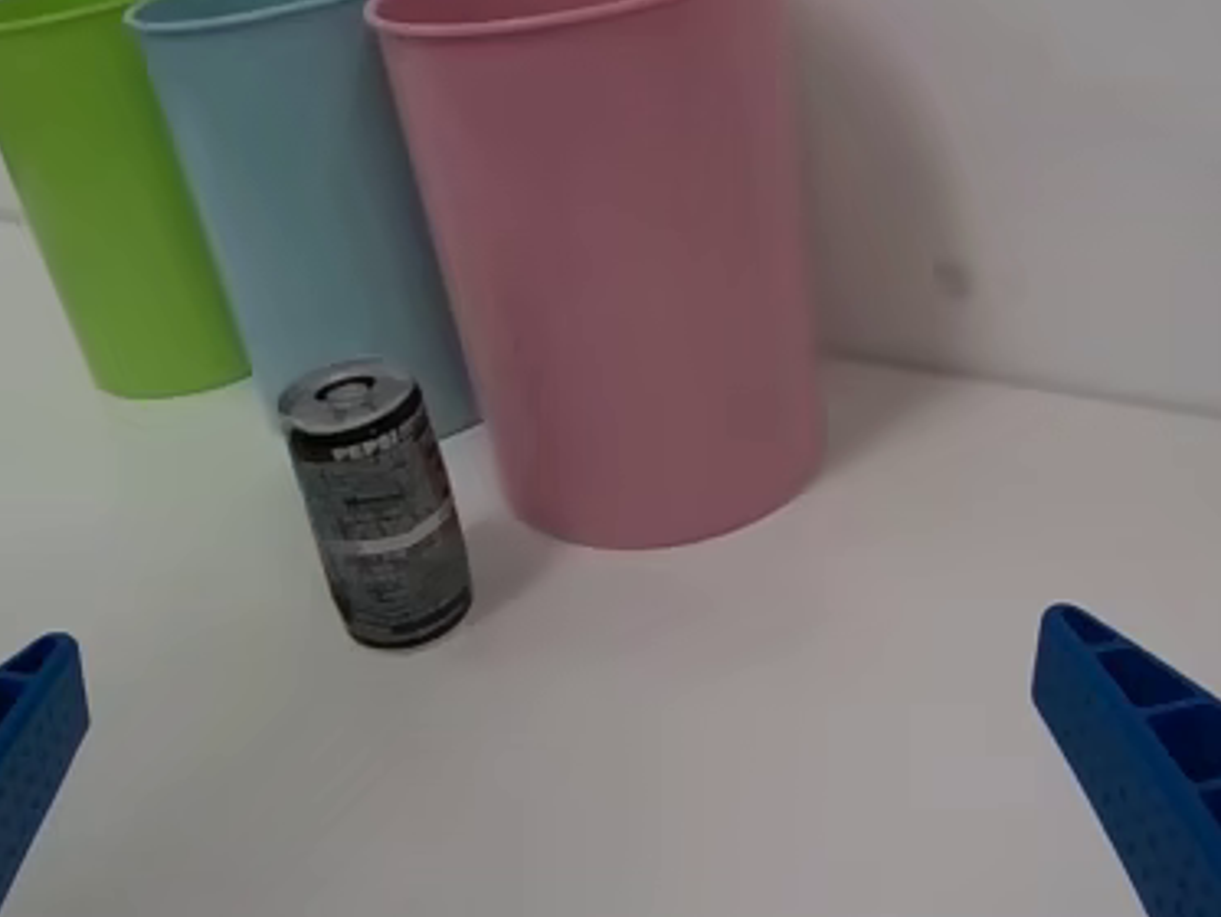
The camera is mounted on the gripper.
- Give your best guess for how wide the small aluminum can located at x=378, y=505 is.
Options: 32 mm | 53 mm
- 53 mm
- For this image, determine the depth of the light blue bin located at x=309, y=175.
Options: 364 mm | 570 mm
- 570 mm
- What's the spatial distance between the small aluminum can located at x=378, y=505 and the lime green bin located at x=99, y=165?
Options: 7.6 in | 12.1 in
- 12.1 in
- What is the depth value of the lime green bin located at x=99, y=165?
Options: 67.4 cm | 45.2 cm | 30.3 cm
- 67.4 cm
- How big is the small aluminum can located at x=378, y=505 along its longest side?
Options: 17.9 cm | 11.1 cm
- 11.1 cm
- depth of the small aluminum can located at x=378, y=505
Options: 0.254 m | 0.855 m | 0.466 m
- 0.466 m
